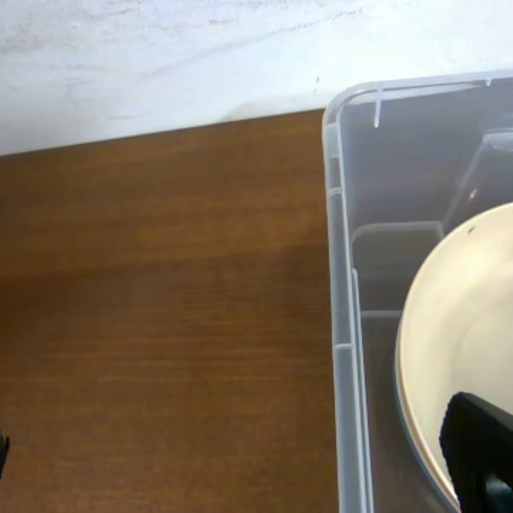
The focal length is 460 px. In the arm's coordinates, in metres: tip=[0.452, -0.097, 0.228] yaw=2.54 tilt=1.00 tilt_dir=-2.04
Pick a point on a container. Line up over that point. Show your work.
Container: at (449, 147)
Spot straight below the gripper: (296, 492)
Error right in the picture ≈ 0.112 m
Error up in the picture ≈ 0.185 m
Picture right, in the arm's axes = (cos(yaw), sin(yaw)) = (cos(2.54), sin(2.54)) = (-0.824, 0.566)
Picture up, in the arm's axes = (-sin(yaw), cos(yaw)) = (-0.566, -0.824)
Move = error right * picture right + error up * picture up = 0.112 * (-0.824, 0.566) + 0.185 * (-0.566, -0.824) = (-0.197, -0.089) m
Target = tip + move = (0.452, -0.097) + (-0.197, -0.089) = (0.255, -0.186) m
Length of the move = sqrt((-0.197)^2 + (-0.089)^2) = 0.216 m
Lined up to begin with (within 0.02 m)? 0.216 >= 0.02, so no
